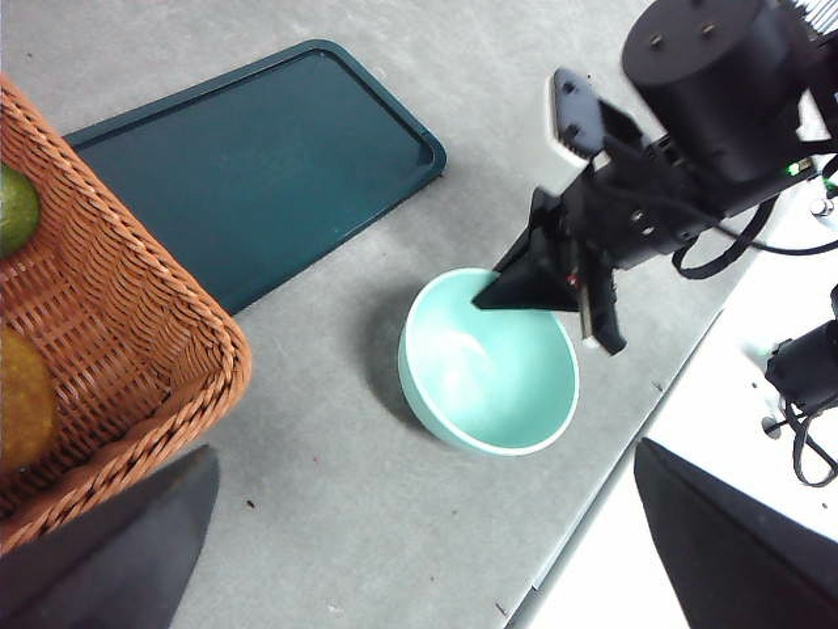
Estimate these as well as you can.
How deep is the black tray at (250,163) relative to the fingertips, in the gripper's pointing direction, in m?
0.341 metres
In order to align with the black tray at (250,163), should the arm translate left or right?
left
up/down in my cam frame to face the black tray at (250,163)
up
